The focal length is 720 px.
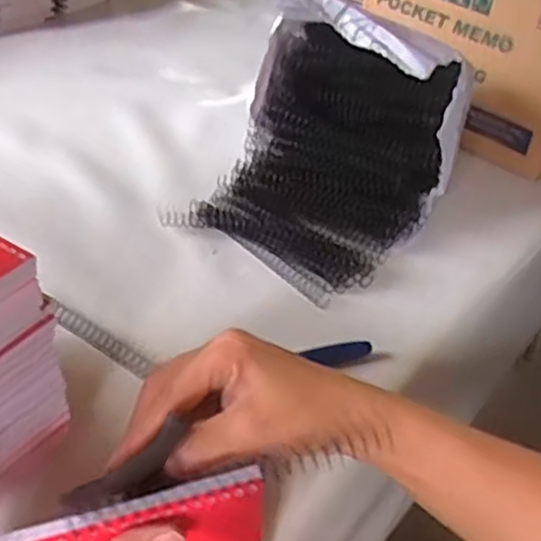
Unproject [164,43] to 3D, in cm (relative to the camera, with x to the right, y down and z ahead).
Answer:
(-13.4, -28.8, 89.3)

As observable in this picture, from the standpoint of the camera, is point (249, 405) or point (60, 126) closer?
point (249, 405)

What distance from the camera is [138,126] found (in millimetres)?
728

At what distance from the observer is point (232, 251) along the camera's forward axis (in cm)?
57.8

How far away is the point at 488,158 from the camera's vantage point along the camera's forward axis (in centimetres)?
71.7

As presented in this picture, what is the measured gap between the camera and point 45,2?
88.8 centimetres

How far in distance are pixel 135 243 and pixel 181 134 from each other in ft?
0.595

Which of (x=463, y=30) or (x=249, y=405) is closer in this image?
(x=249, y=405)

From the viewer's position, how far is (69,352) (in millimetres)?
486

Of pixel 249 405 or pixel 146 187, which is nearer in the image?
pixel 249 405

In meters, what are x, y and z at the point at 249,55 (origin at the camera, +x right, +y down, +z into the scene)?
(-0.025, -0.264, 0.860)

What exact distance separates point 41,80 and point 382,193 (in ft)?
1.349

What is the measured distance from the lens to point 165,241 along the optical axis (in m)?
0.585

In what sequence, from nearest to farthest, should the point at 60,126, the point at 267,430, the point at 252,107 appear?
1. the point at 267,430
2. the point at 252,107
3. the point at 60,126

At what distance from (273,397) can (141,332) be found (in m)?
0.179

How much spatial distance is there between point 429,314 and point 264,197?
172 millimetres

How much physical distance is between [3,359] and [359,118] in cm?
39.1

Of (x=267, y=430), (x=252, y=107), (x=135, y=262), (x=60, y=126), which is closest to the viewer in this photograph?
(x=267, y=430)

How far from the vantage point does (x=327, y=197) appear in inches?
23.68

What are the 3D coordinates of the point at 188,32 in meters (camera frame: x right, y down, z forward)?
(-0.107, -0.310, 0.916)

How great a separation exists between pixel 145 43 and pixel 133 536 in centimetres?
70.3

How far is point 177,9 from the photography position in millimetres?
998

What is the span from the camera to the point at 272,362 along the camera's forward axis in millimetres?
362
